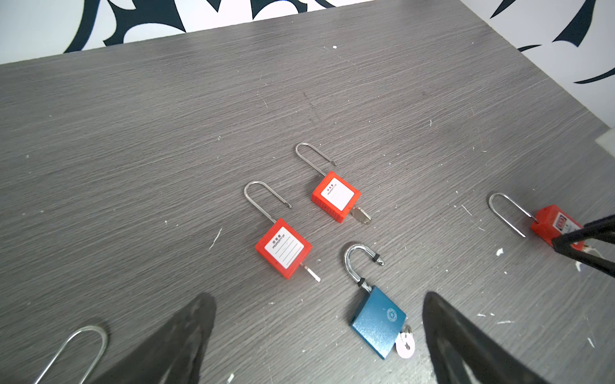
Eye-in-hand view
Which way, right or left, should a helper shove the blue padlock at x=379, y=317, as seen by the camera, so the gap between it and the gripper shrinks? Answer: Left
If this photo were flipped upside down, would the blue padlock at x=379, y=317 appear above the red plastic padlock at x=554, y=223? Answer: Yes
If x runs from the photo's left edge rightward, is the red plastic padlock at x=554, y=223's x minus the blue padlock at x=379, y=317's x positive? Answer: Yes
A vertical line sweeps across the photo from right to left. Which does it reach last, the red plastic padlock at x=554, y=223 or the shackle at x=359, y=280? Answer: The shackle
